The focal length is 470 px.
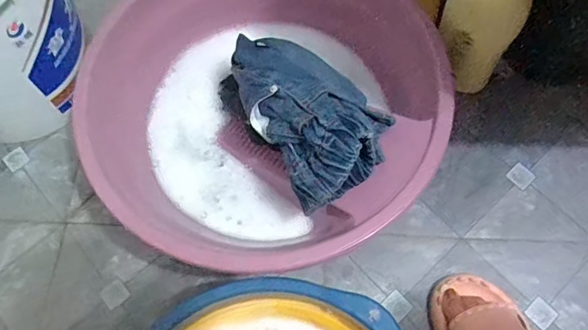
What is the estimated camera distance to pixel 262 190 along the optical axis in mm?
685

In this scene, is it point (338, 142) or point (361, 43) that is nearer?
point (338, 142)

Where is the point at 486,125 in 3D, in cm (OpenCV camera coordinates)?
(31.2, -6.5, 76.2)

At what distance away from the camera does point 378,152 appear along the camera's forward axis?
0.57m

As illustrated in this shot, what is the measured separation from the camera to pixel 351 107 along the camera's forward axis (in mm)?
570

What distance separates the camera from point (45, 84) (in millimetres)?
699

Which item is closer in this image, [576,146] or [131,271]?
[131,271]

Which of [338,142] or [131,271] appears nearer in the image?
[338,142]

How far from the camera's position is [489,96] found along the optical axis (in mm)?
774

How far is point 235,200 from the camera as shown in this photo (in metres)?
0.68

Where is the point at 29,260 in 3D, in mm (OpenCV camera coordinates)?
(-393, 142, 700)

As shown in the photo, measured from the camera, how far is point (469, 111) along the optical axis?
76.3cm

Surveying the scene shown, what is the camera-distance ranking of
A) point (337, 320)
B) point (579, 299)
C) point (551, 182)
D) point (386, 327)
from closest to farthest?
point (386, 327)
point (337, 320)
point (579, 299)
point (551, 182)

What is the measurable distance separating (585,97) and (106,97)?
758 mm

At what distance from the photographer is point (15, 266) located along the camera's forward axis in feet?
2.29

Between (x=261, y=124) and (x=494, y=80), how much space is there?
42.3 centimetres

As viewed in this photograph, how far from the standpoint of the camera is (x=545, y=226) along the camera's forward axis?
0.72 m

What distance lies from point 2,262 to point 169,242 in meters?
0.33

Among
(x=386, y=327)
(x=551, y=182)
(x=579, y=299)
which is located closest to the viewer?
(x=386, y=327)

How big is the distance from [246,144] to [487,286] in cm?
40.0

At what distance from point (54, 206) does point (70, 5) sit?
12.18 inches

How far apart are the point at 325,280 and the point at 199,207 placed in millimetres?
212

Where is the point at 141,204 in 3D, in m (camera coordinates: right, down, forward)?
(-0.191, 0.050, 0.589)
